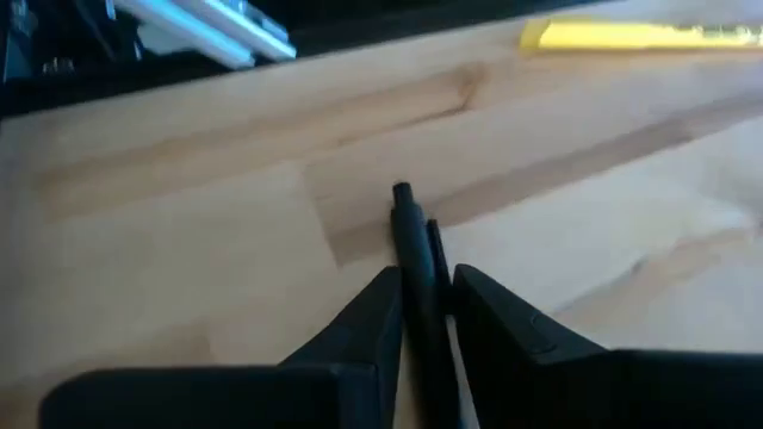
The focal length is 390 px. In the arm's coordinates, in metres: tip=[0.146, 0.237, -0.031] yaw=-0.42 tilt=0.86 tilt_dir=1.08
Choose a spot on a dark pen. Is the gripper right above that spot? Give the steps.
Dark pen: pixel (410, 238)
Going straight down, the gripper lands at: (425, 281)
Error right in the picture ≈ -0.006 m
Error up in the picture ≈ 0.004 m
Picture right, in the arm's axes = (cos(yaw), sin(yaw)) = (cos(-0.42), sin(-0.42)) = (0.913, -0.408)
Picture up, in the arm's axes = (-sin(yaw), cos(yaw)) = (0.408, 0.913)
Move = error right × picture right + error up × picture up = -0.006 × (0.913, -0.408) + 0.004 × (0.408, 0.913) = (-0.004, 0.006) m
Goal = tip + move = (0.146, 0.237) + (-0.004, 0.006) = (0.142, 0.243) m
Distance to move = √((-0.004)² + 0.006²) = 0.007 m
Lined up (within 0.02 m)? 0.007 < 0.02, so yes
